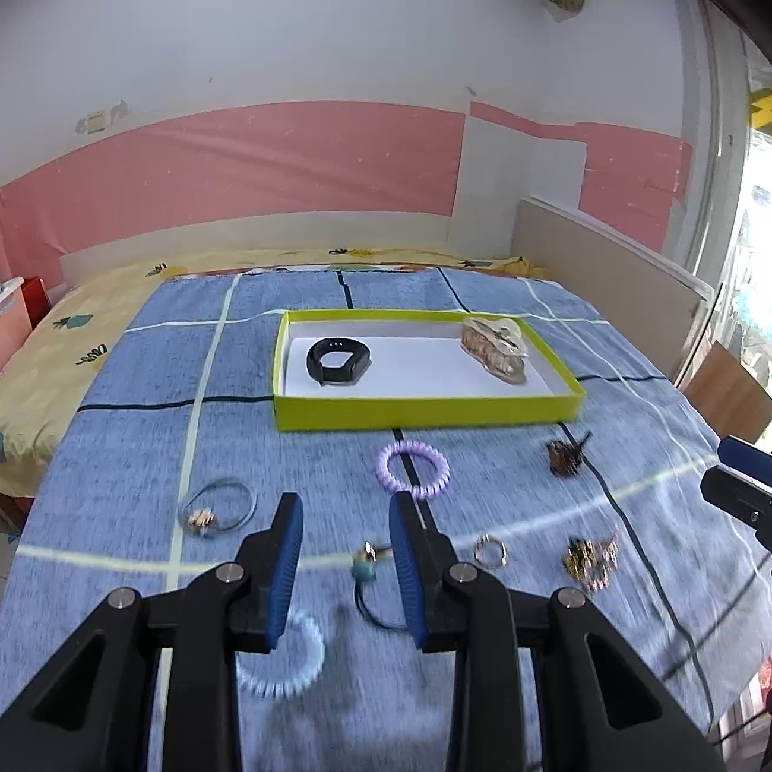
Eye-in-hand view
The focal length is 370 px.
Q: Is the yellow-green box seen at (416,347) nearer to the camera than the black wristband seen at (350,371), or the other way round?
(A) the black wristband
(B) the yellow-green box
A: A
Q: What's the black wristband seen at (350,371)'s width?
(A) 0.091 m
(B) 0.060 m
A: B
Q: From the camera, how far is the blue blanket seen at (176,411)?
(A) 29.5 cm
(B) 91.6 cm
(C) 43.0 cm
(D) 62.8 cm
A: A
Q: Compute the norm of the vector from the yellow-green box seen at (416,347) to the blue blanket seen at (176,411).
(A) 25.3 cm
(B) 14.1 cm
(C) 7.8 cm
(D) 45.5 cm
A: A
